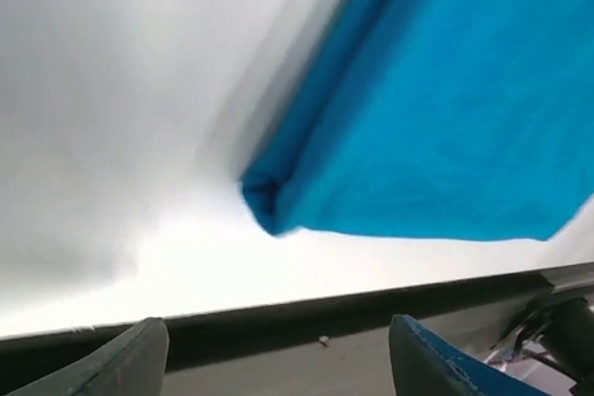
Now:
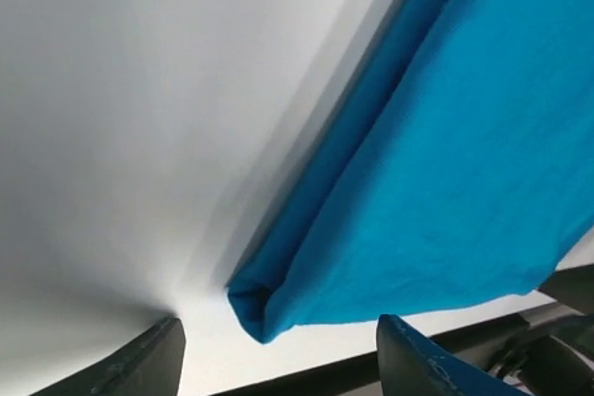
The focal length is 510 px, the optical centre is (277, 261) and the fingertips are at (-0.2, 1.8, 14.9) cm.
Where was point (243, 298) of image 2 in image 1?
[255, 192]
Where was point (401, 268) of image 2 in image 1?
[413, 182]
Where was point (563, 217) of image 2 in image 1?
[583, 149]
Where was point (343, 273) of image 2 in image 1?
[352, 177]
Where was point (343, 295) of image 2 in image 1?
[354, 201]
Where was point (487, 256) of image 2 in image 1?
[502, 182]
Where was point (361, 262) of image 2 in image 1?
[371, 169]
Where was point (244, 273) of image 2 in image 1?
[257, 166]
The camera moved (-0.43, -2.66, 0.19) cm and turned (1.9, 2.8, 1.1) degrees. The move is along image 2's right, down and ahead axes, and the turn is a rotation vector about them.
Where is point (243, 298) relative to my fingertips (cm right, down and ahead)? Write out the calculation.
Match in image 1: (255, 192)
Lens distortion: small
Corrected for the turn = (255, 192) rotated by (-1.9, -2.8, -1.1) degrees = (229, 210)
Disparity in y = 210 − 298 = -88 px
Pixels from centre = 210 − 261 = -51 px
Depth = (focal length × move down − pixels from centre × move ahead) / disparity = (510 × (-2.66) − (-51) × 0.19) / (-88) = (-1356.6 − (-9.69)) / (-88) = -1346.91 / (-88) = 15.3 cm
Right of the camera = (x − centre x) × depth / focal length = (243 − 277) × 15.3 / 510 = -1.0 cm
Down from the camera = (y − centre y) × depth / focal length = (298 − 261) × 15.3 / 510 = 1.1 cm
Offset = (right, down, depth) − fingertips = (-1.0, 1.1, 15.3) − (-0.2, 1.8, 14.9) = (-0.8, -0.7, 0.4) cm
Between the fingers? maybe
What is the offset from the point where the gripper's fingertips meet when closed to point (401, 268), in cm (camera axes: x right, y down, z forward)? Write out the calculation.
Match in image 1: (413, 182)
Lens distortion: small
Corrected for the turn = (413, 182) rotated by (-1.9, -2.8, -1.1) degrees = (385, 198)
Disparity in y = 198 − 268 = -70 px
Pixels from centre = 198 − 261 = -63 px
Depth = (focal length × move down − pixels from centre × move ahead) / disparity = (510 × (-2.66) − (-63) × 0.19) / (-70) = (-1356.6 − (-11.97)) / (-70) = -1344.63 / (-70) = 19.2 cm
Right of the camera = (x − centre x) × depth / focal length = (401 − 277) × 19.2 / 510 = 4.7 cm
Down from the camera = (y − centre y) × depth / focal length = (268 − 261) × 19.2 / 510 = 0.3 cm
Offset = (right, down, depth) − fingertips = (4.7, 0.3, 19.2) − (-0.2, 1.8, 14.9) = (4.9, -1.5, 4.3) cm
Between the fingers? no
